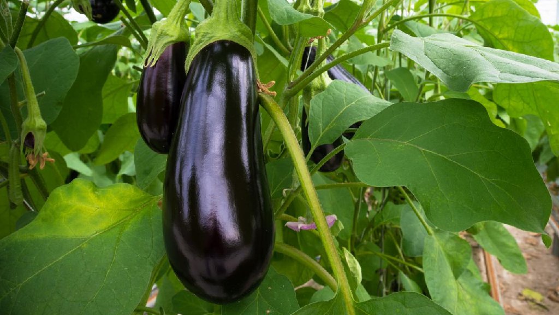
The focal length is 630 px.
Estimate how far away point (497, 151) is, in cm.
55.4
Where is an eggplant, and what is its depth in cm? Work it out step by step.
Pixel: (218, 179)
Opposite edges: (218, 40), (218, 302)
Size in the image = 302 - 40 = 262 px
Real size: about 20.9 cm
Depth = focal length * real size / size in the image = 630 * 20.9 / 262 = 50.3 cm
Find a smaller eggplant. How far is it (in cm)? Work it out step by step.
Pixel: (161, 98)
Opposite edges: (152, 149), (172, 44)
Size in the image = sqrt((172 - 152)^2 + (149 - 44)^2) = 107 px
Real size: about 10.2 cm
Depth = focal length * real size / size in the image = 630 * 10.2 / 107 = 60.1 cm
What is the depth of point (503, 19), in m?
0.802
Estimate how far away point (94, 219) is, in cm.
58.0
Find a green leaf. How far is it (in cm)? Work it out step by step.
Pixel: (452, 164)
Opposite edges: (360, 129), (549, 201)
Size in the image = sqrt((549 - 360)^2 + (201 - 129)^2) = 202 px
Real size: about 17.9 cm
Depth = focal length * real size / size in the image = 630 * 17.9 / 202 = 55.8 cm
